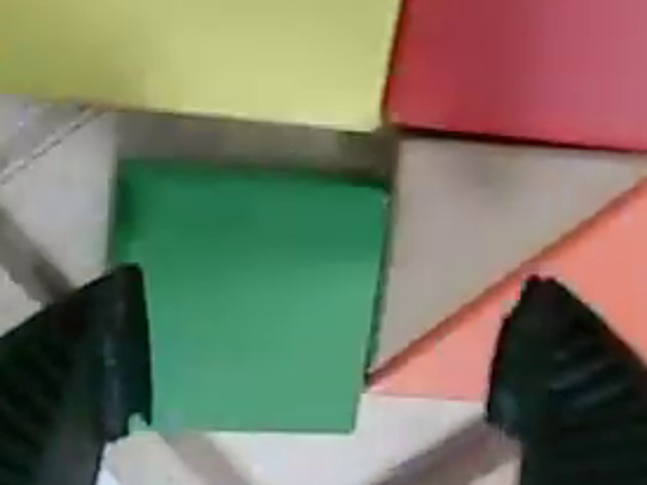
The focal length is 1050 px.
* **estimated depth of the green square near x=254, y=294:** 14 centimetres.
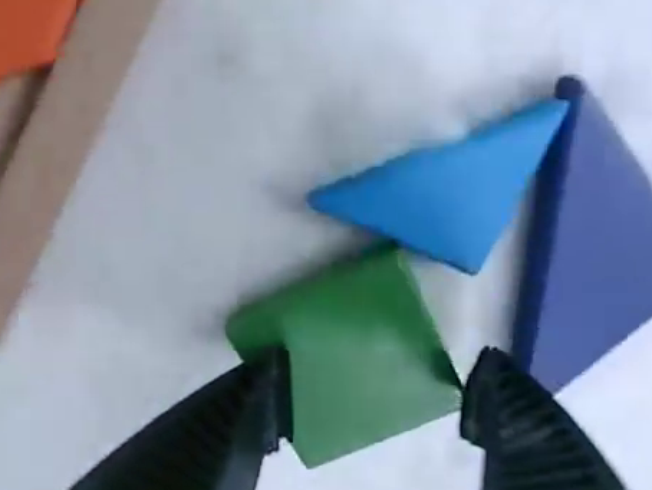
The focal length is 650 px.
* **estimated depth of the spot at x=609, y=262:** 12 centimetres.
